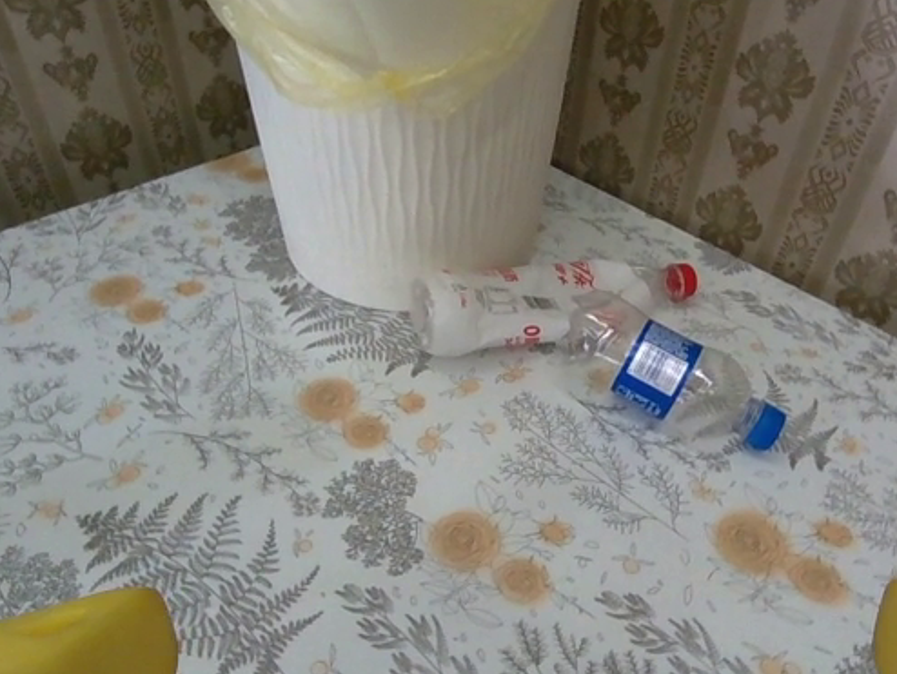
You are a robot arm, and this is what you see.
Q1. If I tell the robot to shift its gripper rightward in the camera frame, will that help it reach the blue label at x=650, y=378?
(A) yes (B) no
A1. (A)

Q2. Scanning the gripper right-to-left across the camera view, does it line up with the bottle at x=687, y=387 after or before crossing where it is now?
(A) after (B) before
A2. (B)

Q3. To spot the blue label at x=650, y=378 near the beginning of an edge-to-edge sweep of the photo, should the sweep begin at the right or left edge?
(A) left (B) right
A3. (B)

